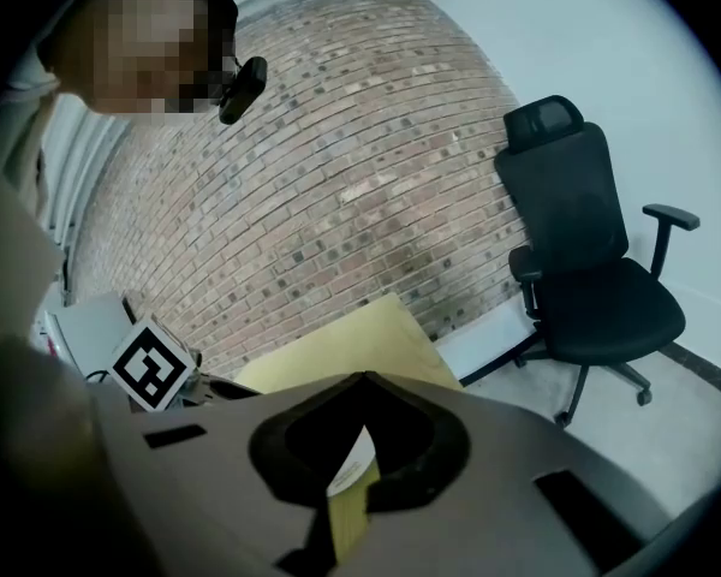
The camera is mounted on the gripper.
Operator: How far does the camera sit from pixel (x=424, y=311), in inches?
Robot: 30.4 in
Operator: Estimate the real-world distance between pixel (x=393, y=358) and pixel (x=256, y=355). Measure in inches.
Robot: 33.0 in
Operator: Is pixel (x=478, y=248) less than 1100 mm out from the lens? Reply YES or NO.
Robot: YES
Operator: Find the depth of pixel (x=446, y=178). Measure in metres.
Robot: 0.614 m
